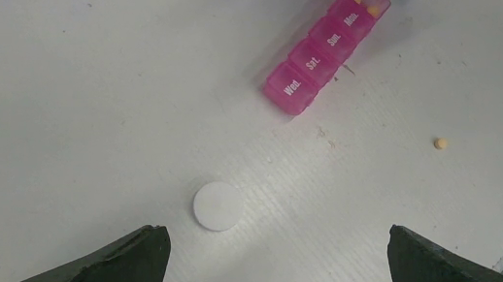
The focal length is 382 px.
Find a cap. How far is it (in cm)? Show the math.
Pixel: (218, 205)
Edges: (218, 181), (218, 232)
Size in the image = 232 - 181 = 51 px
Actual size ~ 4.0 cm
Depth = focal length * actual size / size in the image = 382 * 4.0 / 51 = 30.0 cm
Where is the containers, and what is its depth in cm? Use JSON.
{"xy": [318, 59], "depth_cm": 31.5}
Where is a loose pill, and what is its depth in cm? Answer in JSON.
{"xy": [440, 144], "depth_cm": 35.6}
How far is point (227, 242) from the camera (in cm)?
30.0
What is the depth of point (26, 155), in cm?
27.4
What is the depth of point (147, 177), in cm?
29.2
